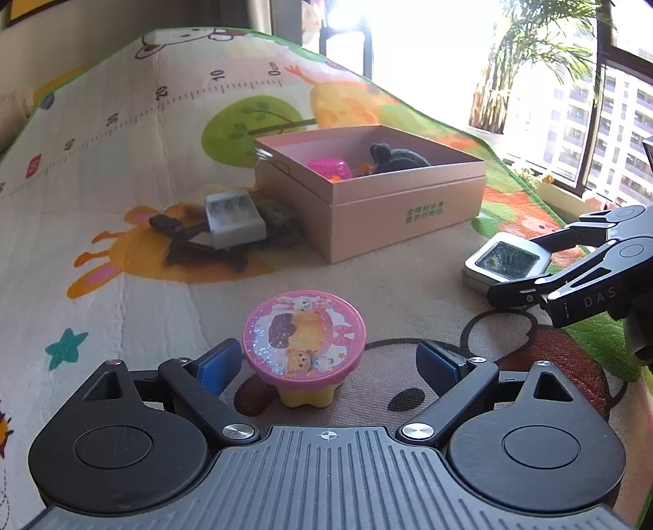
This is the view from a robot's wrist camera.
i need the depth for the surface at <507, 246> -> 23.3 centimetres
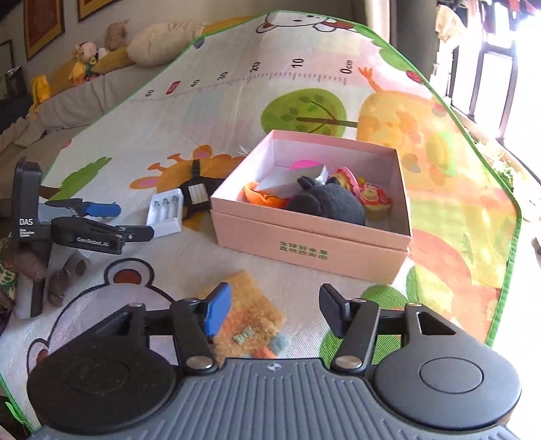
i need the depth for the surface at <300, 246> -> 24.4 centimetres
